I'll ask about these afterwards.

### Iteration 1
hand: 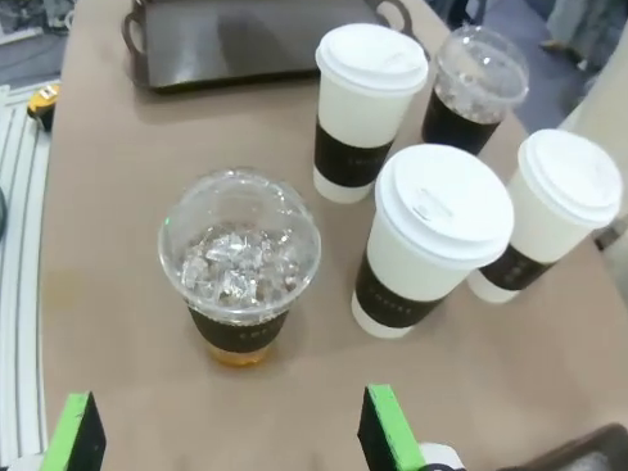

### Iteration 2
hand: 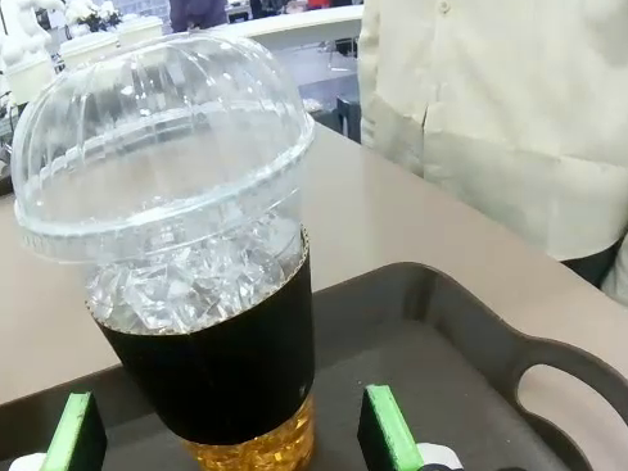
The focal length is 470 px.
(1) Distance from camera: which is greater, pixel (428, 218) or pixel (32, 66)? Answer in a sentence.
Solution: From the camera's viewpoint, the farther of pixel (428, 218) and pixel (32, 66) is pixel (32, 66).
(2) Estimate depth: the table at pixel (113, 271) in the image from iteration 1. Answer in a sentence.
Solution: The estimated depth of the table at pixel (113, 271) in the image from iteration 1 from the camera is 15.6 in.
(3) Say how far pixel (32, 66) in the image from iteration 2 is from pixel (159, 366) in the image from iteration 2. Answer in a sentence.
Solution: In the real scene, pixel (32, 66) in the image from iteration 2 and pixel (159, 366) in the image from iteration 2 are separated by 29.9 in, point to point.
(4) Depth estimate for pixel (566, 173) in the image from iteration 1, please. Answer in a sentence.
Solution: In camera coordinates, pixel (566, 173) in the image from iteration 1 has a depth of 11.8 in.
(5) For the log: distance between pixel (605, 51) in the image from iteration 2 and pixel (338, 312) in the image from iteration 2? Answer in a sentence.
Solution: Between pixel (605, 51) in the image from iteration 2 and pixel (338, 312) in the image from iteration 2, the distance is 13.3 in.
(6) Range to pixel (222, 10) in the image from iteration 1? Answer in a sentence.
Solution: The camera is separated from pixel (222, 10) in the image from iteration 1 by 25.3 in.
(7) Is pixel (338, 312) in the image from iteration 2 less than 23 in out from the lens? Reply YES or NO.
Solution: YES
